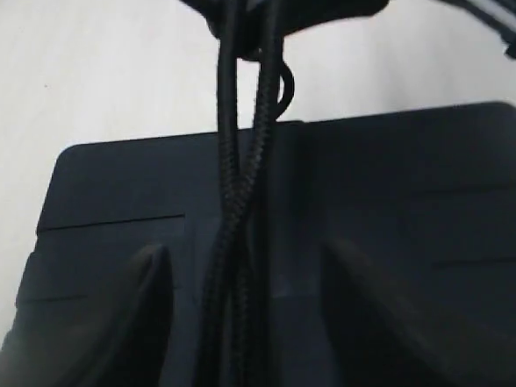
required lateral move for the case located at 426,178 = right
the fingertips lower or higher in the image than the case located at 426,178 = lower
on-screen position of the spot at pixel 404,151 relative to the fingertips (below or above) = above
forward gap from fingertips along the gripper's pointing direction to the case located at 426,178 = 9.6 cm
